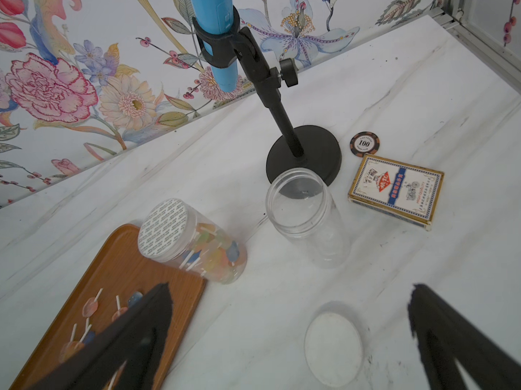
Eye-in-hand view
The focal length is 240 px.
Input: Based on the photo, which is farther from the gripper's fingertips: the card box located at (395, 189) or the poker chip?
Output: The poker chip.
Input: In this gripper-camera view, which is closer to the fingertips: the microphone stand located at (302, 155) or the white lid?
Output: The white lid.
Input: Looking from the gripper camera, is the foil-sealed candy jar located at (192, 242) or the empty jar located at (308, 219) the one closer to the fingertips?
Output: The empty jar.
